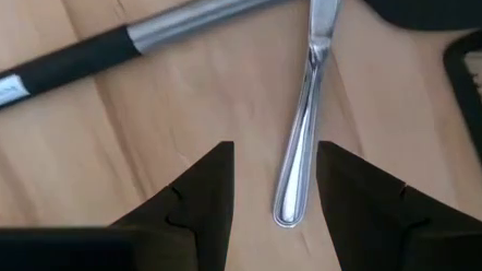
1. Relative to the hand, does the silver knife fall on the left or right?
right
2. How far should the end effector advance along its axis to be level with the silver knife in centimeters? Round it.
10
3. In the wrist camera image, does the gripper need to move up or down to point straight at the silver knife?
up
